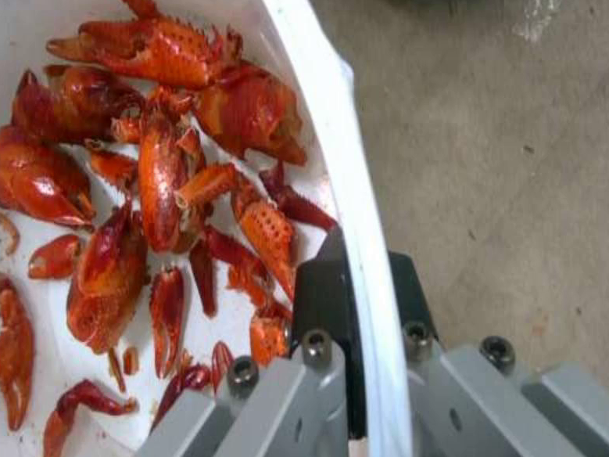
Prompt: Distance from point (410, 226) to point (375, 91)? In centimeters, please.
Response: 21.3

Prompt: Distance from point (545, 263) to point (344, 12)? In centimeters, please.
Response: 52.4

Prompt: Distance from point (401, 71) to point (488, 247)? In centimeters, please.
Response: 30.2

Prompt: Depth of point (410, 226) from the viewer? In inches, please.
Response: 29.4

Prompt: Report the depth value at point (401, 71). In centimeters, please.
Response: 73.6

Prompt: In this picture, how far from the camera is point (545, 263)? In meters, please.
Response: 0.683

